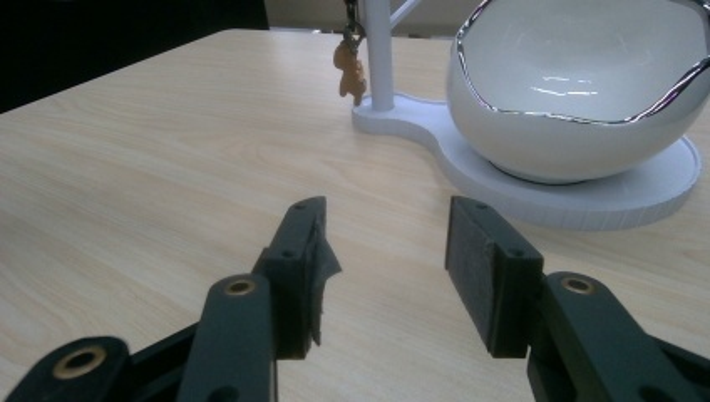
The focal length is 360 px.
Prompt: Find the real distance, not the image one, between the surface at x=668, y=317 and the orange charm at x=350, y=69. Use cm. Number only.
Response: 26.2

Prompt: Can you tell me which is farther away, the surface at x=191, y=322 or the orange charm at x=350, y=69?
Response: orange charm at x=350, y=69

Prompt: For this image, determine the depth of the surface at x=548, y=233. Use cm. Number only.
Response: 20.9

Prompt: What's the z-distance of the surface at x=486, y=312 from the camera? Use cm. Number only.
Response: 7.7

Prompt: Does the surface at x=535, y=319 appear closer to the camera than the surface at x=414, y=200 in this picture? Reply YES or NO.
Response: YES

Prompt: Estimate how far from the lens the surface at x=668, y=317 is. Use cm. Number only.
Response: 16.5

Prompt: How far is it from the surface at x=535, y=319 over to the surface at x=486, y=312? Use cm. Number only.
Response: 1.0

